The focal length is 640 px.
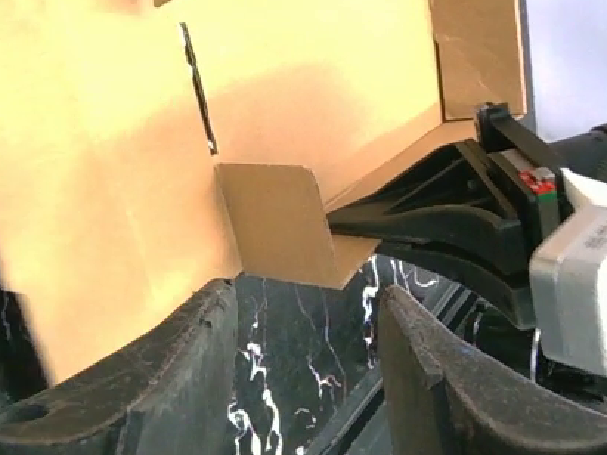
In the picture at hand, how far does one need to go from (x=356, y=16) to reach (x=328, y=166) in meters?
0.096

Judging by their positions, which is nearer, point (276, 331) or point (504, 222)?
point (504, 222)

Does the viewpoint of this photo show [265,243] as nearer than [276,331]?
Yes

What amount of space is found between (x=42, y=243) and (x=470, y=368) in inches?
7.12

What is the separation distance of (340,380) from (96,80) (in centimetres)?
24.3

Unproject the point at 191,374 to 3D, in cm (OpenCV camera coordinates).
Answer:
(-1.7, 2.2, 9.6)

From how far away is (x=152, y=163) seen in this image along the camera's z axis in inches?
10.51

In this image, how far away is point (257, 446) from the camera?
13.35 inches

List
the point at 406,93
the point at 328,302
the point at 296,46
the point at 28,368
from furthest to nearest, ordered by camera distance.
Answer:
the point at 406,93, the point at 328,302, the point at 296,46, the point at 28,368

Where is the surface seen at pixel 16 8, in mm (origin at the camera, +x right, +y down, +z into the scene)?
(-96, -74, 214)

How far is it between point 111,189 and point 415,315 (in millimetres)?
169

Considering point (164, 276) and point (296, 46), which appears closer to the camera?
point (164, 276)

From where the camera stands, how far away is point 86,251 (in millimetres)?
243

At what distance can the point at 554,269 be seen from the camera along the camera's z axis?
0.195 meters

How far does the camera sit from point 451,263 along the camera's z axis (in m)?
0.285

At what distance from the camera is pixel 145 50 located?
0.855 ft

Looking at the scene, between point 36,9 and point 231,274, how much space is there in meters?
0.146

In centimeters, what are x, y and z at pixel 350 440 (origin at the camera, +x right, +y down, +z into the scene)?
(3.2, 14.1, 42.3)

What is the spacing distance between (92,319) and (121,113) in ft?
0.268

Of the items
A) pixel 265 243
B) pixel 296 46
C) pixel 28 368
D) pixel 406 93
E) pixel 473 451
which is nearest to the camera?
pixel 473 451

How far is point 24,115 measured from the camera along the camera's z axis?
220 millimetres

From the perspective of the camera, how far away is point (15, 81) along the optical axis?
0.710ft

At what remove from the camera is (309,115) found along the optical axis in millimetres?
354
